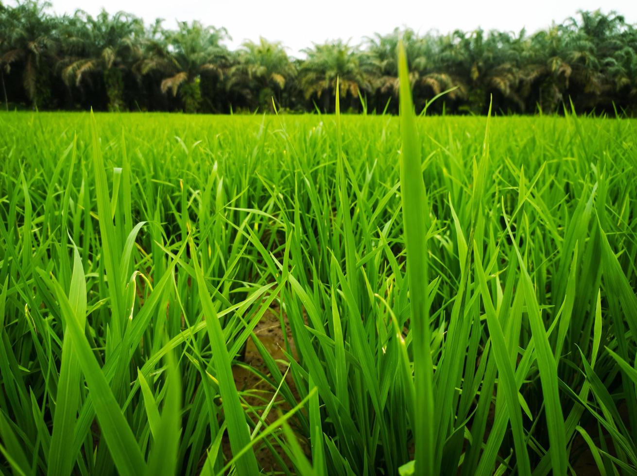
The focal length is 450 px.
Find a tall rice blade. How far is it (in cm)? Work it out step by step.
Position in the image: (108, 235)
Edge pixels: (92, 112), (117, 342)
Apparent size = sqrt((117 - 92)^2 + (342 - 112)^2) = 231 px
Physical size ≈ 28.0 cm
Distance from the camera = focal length * physical size / apparent size = 450 * 28.0 / 231 = 54.5 cm
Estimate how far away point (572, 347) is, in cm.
59.3
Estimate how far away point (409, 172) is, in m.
0.491
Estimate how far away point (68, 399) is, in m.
0.531
